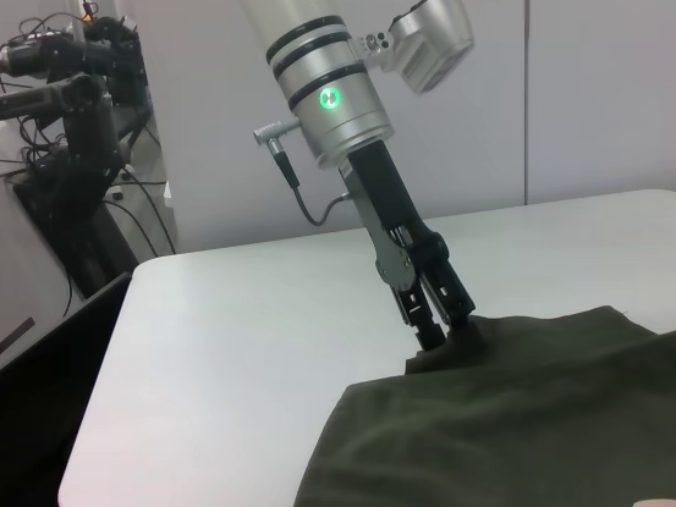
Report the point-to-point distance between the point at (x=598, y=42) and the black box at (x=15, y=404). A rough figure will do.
approx. 67 cm
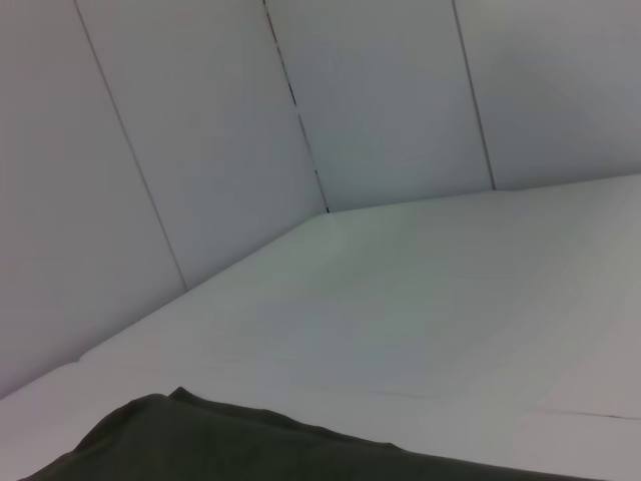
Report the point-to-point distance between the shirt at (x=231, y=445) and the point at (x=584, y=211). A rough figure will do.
approx. 54 cm
